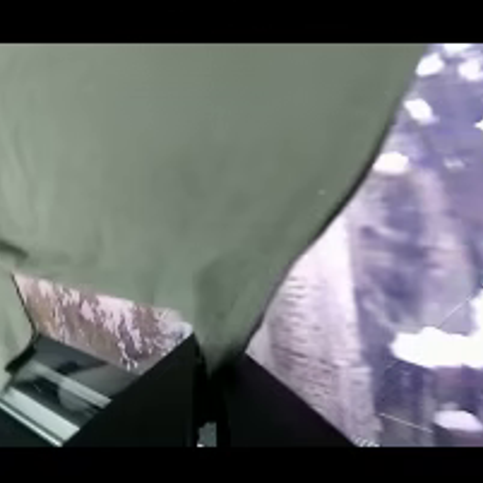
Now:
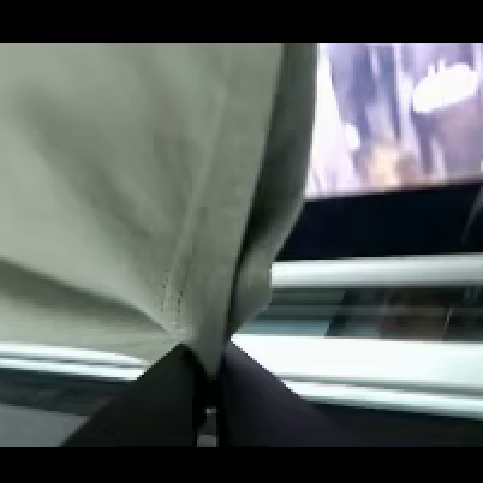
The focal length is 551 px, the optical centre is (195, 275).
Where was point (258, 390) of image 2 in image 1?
on the gripper
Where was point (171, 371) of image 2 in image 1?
on the gripper
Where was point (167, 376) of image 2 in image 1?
on the gripper
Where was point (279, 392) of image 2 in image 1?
on the gripper
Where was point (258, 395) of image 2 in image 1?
on the gripper
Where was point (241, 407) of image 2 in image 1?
on the gripper
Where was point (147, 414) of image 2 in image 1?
on the gripper
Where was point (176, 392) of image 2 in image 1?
on the gripper
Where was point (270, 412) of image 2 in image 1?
on the gripper
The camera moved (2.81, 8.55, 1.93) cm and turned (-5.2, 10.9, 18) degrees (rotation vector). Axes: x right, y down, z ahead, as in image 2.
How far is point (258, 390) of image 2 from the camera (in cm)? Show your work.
In image 1: it moves with the camera, so can't triangulate
Estimated depth ≈ 12.1 cm
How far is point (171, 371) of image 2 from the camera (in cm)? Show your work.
In image 1: it moves with the camera, so can't triangulate
Estimated depth ≈ 13.3 cm
